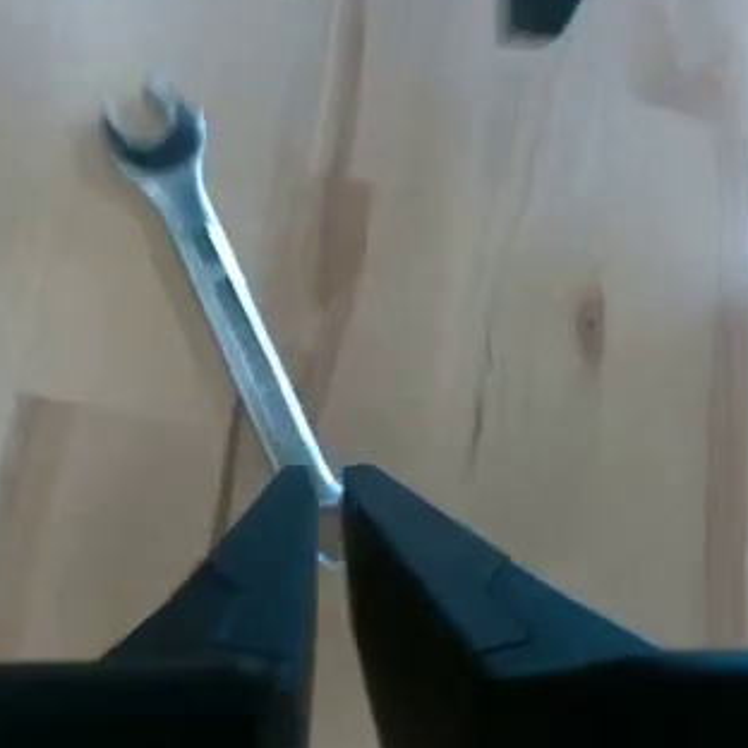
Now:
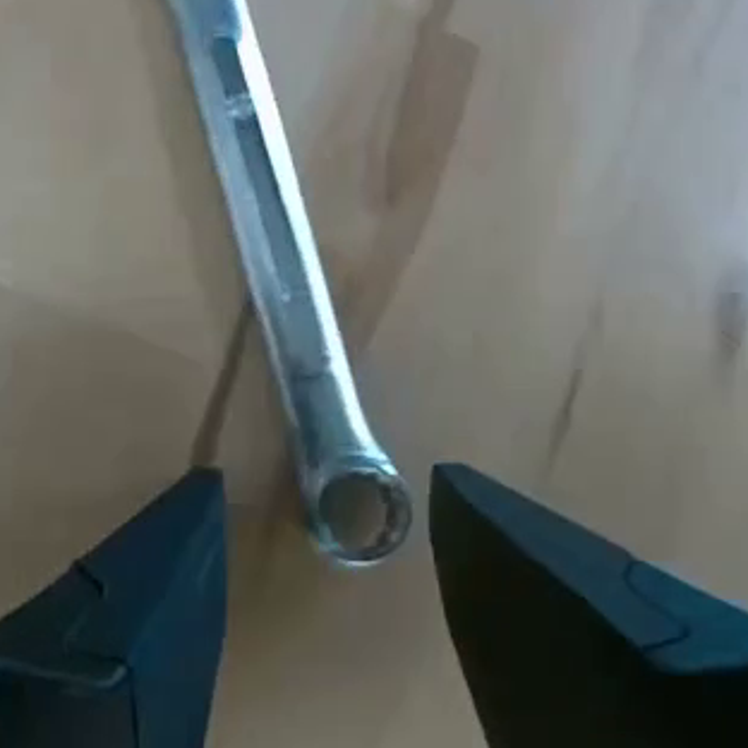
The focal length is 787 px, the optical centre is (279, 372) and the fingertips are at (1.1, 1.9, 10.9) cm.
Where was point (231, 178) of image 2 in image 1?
[216, 320]
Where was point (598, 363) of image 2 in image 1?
[494, 390]
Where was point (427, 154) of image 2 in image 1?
[346, 266]
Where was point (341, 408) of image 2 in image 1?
[310, 460]
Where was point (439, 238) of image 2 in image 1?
[363, 323]
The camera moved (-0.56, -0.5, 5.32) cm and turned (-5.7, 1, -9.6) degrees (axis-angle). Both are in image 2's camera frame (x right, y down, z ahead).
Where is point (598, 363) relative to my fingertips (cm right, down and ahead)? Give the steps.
In image 1: (494, 390)
Lens distortion: small
Corrected for the turn = (494, 390) rotated by (5.7, -1, 9.6) degrees = (480, 346)
Disparity in x = 480 − 598 = -118 px
Pixels from centre = 480 − 279 = 201 px
Depth = (focal length × move right − pixels from centre × move ahead) / disparity = (787 × (-0.56) − 201 × 5.32) / (-118) = (-440.72 − 1069.32) / (-118) = -1510.04 / (-118) = 12.8 cm
Right of the camera = (x − centre x) × depth / focal length = (598 − 279) × 12.8 / 787 = 5.2 cm
Down from the camera = (y − centre y) × depth / focal length = (363 − 372) × 12.8 / 787 = -0.1 cm
From the fingertips = (right, down, depth) − fingertips = (5.2, -0.1, 12.8) − (1.1, 1.9, 10.9) = (4.1, -2.0, 1.9) cm
Between the fingers? no
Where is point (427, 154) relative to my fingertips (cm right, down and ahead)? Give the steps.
In image 1: (346, 266)
Lens distortion: small
Corrected for the turn = (346, 266) rotated by (5.7, -1, 9.6) degrees = (357, 197)
Disparity in x = 357 − 427 = -70 px
Pixels from centre = 357 − 279 = 78 px
Depth = (focal length × move right − pixels from centre × move ahead) / disparity = (787 × (-0.56) − 78 × 5.32) / (-70) = (-440.72 − 414.96) / (-70) = -855.68 / (-70) = 12.2 cm
Right of the camera = (x − centre x) × depth / focal length = (427 − 279) × 12.2 / 787 = 2.3 cm
Down from the camera = (y − centre y) × depth / focal length = (154 − 372) × 12.2 / 787 = -3.4 cm
From the fingertips = (right, down, depth) − fingertips = (2.3, -3.4, 12.2) − (1.1, 1.9, 10.9) = (1.2, -5.3, 1.3) cm
Between the fingers? no
